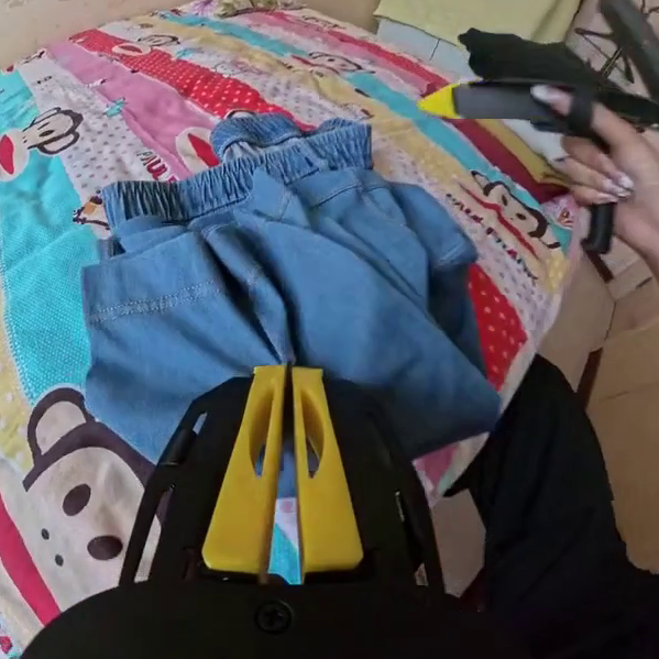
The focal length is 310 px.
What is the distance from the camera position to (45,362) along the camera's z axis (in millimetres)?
174

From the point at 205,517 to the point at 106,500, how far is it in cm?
15.9

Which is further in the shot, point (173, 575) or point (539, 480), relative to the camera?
point (539, 480)

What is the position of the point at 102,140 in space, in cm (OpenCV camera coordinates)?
(-29.8, -28.0, 31.7)

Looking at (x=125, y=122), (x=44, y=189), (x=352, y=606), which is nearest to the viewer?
(x=352, y=606)

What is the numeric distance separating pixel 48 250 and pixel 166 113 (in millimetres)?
297

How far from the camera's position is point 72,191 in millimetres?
262

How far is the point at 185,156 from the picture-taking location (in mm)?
329

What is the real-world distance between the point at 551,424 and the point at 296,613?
0.427 m

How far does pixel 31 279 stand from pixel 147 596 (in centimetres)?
30.4

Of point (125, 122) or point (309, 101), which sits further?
point (309, 101)

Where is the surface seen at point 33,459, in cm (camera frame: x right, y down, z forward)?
(-20.8, 8.4, 14.0)

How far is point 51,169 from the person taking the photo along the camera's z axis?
0.275m

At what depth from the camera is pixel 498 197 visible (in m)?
0.460

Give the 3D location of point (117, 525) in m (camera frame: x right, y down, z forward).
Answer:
(-0.135, 0.123, 0.141)

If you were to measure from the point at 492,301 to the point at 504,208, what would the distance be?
0.756 ft

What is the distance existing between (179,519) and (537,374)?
454mm

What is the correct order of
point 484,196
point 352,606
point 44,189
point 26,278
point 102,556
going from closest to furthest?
point 352,606 → point 102,556 → point 26,278 → point 44,189 → point 484,196

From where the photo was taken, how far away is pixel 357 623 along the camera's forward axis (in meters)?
0.039

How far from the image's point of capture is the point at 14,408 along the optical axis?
0.488 ft

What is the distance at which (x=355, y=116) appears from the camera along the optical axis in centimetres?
46.5

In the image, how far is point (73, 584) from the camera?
10.8 cm

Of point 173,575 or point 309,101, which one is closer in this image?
point 173,575
